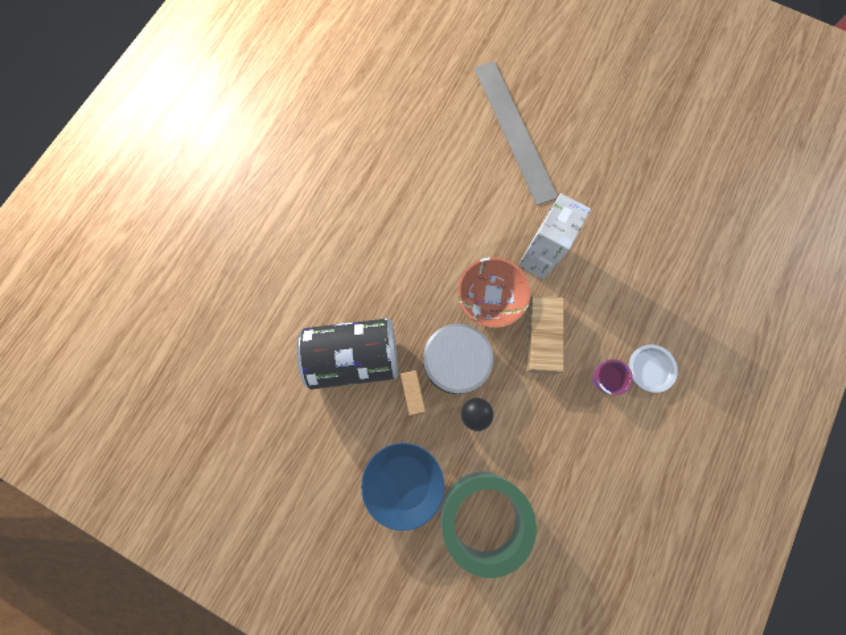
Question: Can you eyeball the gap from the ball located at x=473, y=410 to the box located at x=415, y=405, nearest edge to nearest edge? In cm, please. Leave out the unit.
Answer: 4.3

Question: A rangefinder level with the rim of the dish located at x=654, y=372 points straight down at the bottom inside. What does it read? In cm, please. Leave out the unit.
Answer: 0.7

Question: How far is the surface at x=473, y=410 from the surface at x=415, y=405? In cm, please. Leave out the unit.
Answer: 7.7

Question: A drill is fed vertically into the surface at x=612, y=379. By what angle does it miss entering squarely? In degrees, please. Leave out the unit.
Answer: 1

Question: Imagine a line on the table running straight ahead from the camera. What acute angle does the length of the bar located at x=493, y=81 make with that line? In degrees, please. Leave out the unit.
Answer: 20

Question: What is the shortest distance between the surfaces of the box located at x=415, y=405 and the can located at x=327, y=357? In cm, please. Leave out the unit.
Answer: 0.5

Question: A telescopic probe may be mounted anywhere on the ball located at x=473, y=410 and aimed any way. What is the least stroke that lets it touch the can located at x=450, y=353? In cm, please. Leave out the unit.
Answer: 0.9

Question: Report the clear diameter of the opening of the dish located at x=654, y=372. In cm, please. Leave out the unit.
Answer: 5.1

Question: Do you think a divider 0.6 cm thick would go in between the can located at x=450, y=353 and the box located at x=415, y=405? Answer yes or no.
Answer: Yes.

